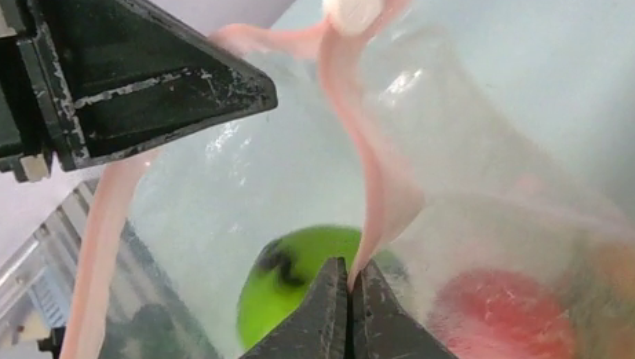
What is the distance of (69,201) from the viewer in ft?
2.408

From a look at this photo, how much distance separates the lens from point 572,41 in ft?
1.714

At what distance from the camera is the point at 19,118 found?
199mm

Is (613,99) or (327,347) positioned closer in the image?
(327,347)

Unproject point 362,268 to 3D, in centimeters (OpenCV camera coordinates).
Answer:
(1.0, 2.0, 13.0)

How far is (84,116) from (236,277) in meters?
0.379

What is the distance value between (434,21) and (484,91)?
10.5 cm

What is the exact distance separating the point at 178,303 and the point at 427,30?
37.2 centimetres

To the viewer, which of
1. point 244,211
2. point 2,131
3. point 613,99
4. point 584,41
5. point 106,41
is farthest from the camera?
point 244,211

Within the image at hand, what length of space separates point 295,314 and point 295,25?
61.9 centimetres

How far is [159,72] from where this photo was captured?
0.750 ft

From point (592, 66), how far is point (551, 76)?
0.114 feet

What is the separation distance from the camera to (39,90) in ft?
0.665

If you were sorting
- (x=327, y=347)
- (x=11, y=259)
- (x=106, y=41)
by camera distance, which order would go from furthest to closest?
(x=11, y=259), (x=106, y=41), (x=327, y=347)

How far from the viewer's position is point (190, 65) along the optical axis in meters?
0.232

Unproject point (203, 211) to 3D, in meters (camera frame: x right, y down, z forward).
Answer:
(-0.120, 0.034, 0.634)

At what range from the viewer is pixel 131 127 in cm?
23.2

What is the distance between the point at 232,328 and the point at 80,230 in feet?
0.839

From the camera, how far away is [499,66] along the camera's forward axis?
1.790 feet

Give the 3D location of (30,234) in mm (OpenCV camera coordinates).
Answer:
(-347, 68, 737)

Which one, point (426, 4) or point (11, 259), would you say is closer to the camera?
point (426, 4)

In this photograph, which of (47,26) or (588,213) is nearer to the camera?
(47,26)

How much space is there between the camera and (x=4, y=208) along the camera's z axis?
0.696 m
